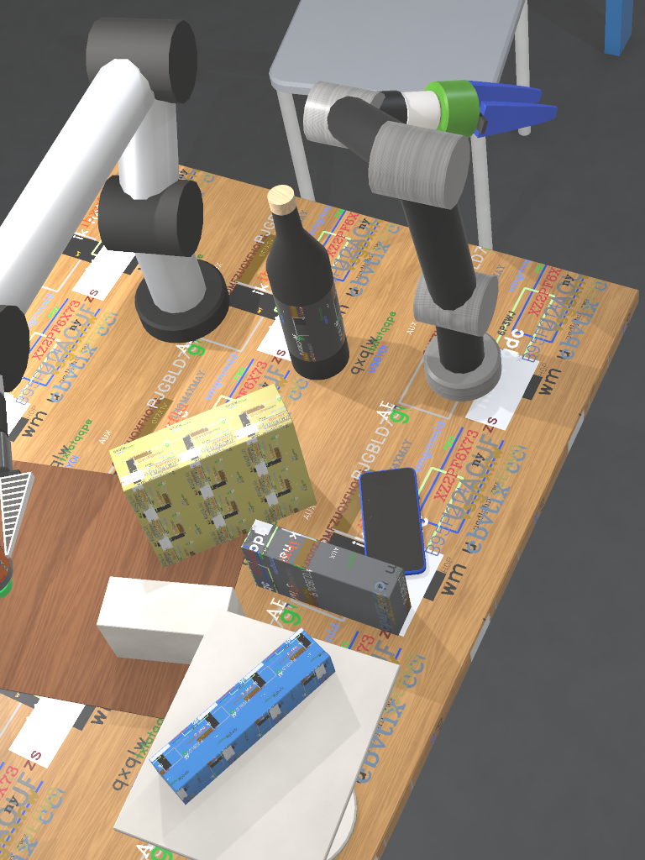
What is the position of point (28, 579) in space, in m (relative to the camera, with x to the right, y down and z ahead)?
(-0.353, 0.180, 1.624)

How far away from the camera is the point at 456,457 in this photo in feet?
5.361

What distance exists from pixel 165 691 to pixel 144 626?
95mm

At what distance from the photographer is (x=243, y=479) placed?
5.011 feet

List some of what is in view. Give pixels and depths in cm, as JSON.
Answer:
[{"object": "box", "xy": [215, 475], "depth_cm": 150.1}]

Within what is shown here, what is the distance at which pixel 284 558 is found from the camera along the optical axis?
148.2 centimetres

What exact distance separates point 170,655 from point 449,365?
0.485 meters

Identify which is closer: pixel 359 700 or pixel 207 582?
pixel 359 700

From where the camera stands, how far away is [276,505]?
62.70 inches

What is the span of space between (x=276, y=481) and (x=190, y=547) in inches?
5.36

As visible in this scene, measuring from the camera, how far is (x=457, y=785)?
2240 mm

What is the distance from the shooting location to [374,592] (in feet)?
4.735

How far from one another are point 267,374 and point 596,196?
4.606ft

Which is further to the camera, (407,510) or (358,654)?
(407,510)

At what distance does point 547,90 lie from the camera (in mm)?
3108

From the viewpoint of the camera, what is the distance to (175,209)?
1.621 metres

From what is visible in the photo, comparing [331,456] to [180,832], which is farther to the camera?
[331,456]

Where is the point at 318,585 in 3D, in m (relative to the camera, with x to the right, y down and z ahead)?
(-0.004, 0.172, 1.493)
